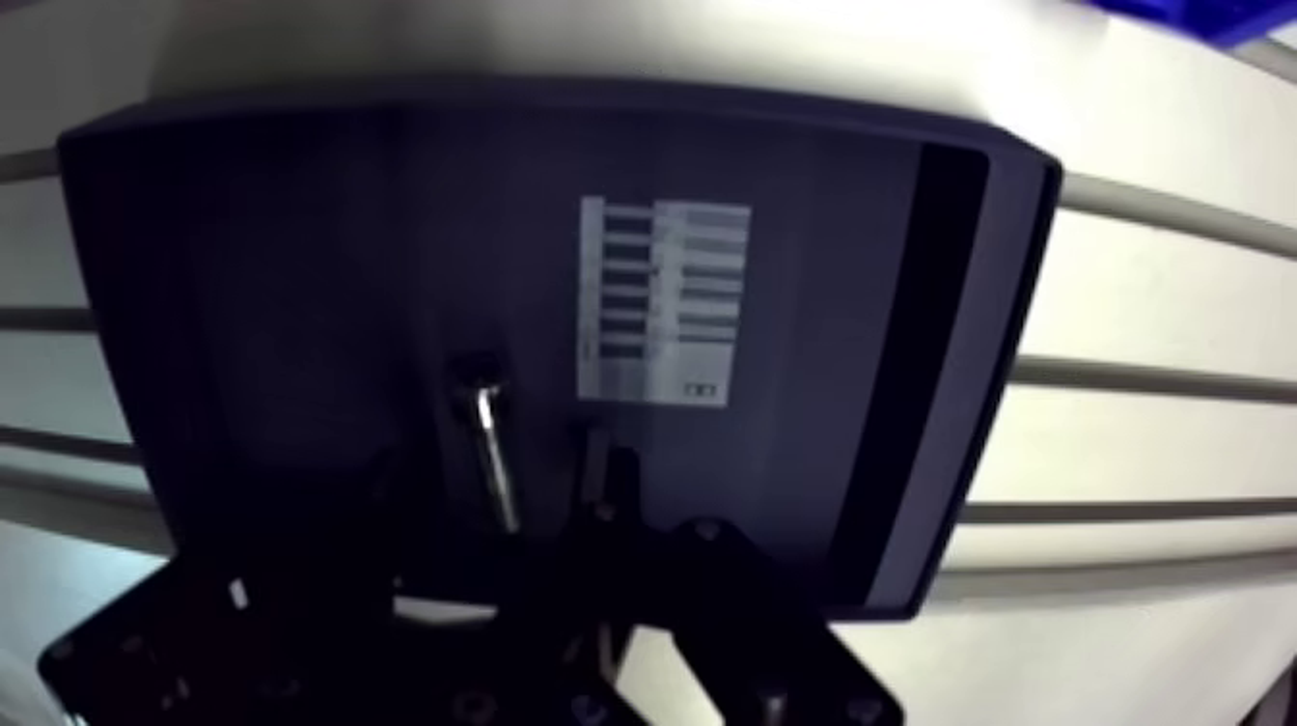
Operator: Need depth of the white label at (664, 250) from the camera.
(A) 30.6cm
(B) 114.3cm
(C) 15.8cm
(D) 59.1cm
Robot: (C)
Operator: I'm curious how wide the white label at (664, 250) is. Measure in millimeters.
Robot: 36mm
